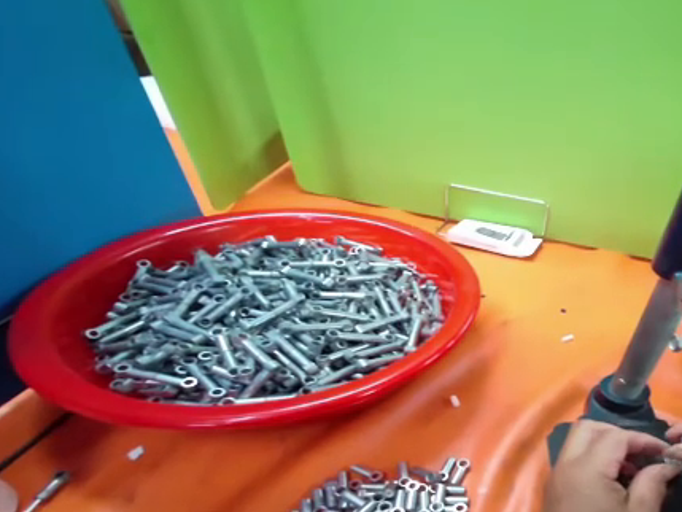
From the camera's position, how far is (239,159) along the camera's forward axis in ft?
2.740

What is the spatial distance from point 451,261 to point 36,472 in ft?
1.268

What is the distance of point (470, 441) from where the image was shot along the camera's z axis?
374 mm

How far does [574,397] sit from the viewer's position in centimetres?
39.3

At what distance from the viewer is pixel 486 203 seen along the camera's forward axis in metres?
0.692

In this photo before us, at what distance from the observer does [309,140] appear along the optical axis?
30.31 inches

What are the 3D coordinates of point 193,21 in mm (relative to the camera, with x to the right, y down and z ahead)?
(-134, -325, 709)

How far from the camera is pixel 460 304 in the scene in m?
0.408

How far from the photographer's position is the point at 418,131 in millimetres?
675

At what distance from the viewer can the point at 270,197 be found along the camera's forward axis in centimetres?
84.0

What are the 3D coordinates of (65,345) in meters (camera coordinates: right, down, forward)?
(-0.190, 0.093, 0.443)

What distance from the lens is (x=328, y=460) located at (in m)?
0.386

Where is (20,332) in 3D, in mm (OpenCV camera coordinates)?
(-210, 78, 435)
